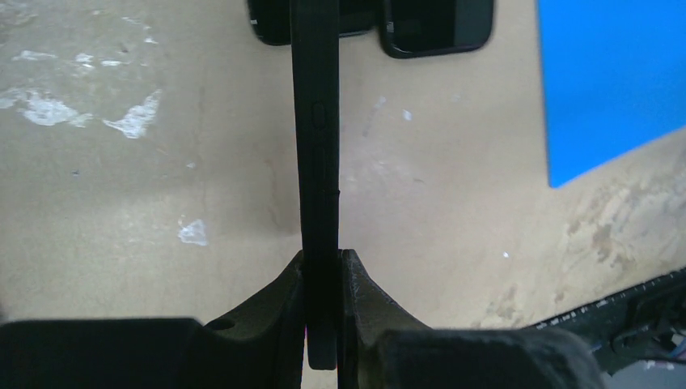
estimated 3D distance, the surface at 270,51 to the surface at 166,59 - 5.2 centimeters
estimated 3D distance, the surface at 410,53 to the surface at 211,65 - 11.2 centimeters
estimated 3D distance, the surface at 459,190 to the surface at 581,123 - 11.9 centimeters
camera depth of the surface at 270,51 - 18.7 centimeters
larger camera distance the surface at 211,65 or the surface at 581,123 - the surface at 581,123
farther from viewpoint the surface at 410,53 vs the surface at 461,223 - the surface at 461,223
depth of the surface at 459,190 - 26.4 centimeters
